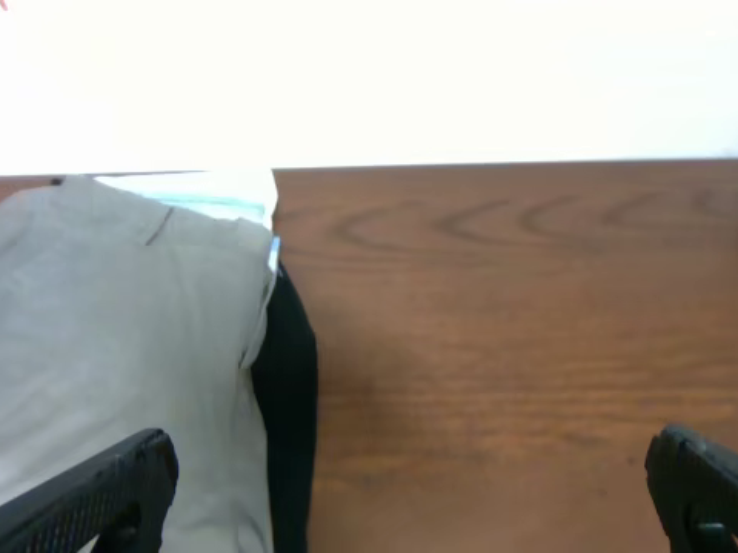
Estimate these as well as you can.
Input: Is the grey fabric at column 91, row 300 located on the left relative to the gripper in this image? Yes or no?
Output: yes
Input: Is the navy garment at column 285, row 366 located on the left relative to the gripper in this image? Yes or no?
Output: yes
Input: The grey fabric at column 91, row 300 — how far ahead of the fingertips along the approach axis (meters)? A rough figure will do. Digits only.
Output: 0.27
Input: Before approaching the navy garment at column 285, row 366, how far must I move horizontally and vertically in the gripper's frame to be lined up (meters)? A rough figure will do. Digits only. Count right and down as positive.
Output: [-0.10, 0.16]
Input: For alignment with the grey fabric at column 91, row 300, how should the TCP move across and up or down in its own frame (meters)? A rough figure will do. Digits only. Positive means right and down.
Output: [-0.25, 0.12]
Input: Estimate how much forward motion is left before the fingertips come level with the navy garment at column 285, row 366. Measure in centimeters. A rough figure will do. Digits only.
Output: 25
